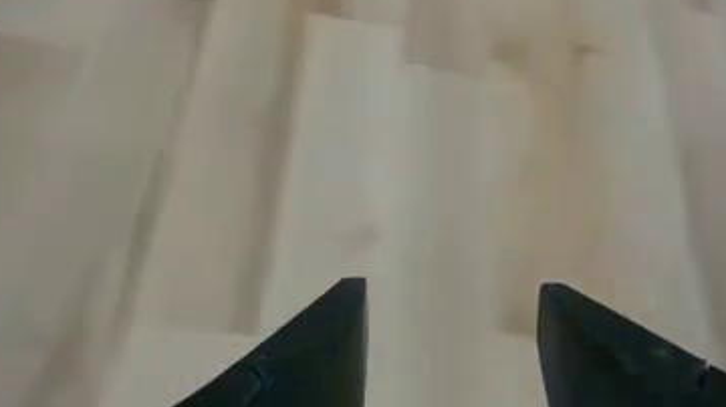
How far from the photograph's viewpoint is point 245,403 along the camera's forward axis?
2.62 inches

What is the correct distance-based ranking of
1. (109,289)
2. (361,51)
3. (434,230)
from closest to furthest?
(109,289), (434,230), (361,51)

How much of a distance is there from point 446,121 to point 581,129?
0.065m

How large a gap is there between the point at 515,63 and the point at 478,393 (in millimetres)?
159

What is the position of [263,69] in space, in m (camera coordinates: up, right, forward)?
(0.058, -0.042, 0.283)

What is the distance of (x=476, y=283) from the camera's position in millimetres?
253

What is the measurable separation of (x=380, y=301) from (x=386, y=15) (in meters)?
0.143

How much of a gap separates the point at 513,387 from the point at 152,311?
13.0cm

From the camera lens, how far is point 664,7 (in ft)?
1.145

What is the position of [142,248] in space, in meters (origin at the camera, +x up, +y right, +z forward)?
(-0.016, -0.078, 0.237)

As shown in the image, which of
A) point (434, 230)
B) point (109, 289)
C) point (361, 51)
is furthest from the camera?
point (361, 51)

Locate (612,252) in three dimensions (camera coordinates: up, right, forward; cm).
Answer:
(-2.1, 10.5, 27.0)

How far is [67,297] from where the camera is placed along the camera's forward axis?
0.738 feet

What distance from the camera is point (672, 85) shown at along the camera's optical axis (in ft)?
1.055

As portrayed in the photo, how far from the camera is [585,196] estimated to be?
11.05 inches

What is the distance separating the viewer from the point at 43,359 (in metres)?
0.214

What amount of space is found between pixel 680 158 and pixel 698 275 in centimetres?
6.0

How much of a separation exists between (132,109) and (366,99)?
0.314 ft

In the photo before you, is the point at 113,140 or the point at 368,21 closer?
the point at 113,140

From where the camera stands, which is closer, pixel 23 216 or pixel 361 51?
pixel 23 216

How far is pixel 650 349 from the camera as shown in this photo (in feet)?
0.254

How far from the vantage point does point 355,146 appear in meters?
0.272

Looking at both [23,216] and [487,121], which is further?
[487,121]
